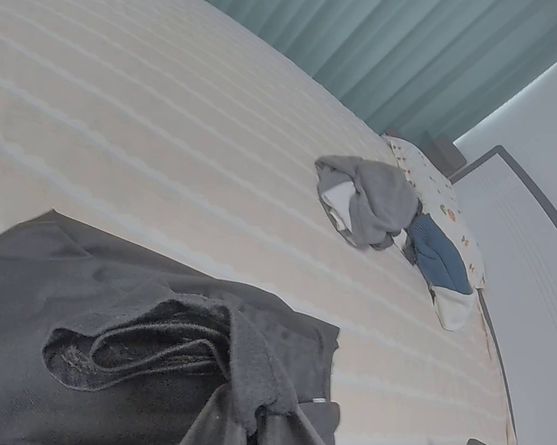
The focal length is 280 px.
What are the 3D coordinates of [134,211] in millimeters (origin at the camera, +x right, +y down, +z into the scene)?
(-145, -13, 260)

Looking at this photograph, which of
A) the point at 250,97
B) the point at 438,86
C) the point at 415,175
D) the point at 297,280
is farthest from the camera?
the point at 438,86

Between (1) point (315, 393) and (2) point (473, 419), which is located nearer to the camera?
(1) point (315, 393)

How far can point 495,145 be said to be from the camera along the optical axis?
4.340 feet

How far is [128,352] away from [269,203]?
29.5 cm

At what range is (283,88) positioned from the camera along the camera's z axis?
0.809 meters

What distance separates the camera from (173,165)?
1.091 ft

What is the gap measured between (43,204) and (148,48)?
0.418m

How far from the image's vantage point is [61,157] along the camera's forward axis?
0.771 feet

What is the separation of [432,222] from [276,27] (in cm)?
125.9

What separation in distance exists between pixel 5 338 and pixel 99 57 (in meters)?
0.430

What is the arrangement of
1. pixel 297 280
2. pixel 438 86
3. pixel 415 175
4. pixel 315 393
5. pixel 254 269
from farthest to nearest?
1. pixel 438 86
2. pixel 415 175
3. pixel 297 280
4. pixel 254 269
5. pixel 315 393

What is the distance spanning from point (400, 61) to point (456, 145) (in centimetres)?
63.2

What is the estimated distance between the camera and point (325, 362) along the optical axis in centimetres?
29.6

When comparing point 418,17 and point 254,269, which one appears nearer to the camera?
point 254,269

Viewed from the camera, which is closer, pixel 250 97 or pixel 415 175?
pixel 250 97

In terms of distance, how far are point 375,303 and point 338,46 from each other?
1.396 metres

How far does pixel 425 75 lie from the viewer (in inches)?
54.41

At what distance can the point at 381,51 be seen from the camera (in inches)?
52.35

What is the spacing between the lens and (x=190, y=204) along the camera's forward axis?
1.032 feet

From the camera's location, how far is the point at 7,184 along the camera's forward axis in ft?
0.601

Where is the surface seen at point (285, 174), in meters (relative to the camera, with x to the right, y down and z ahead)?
(0.013, -0.085, 0.496)

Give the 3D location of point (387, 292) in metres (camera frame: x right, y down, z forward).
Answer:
(0.211, 0.130, 0.510)
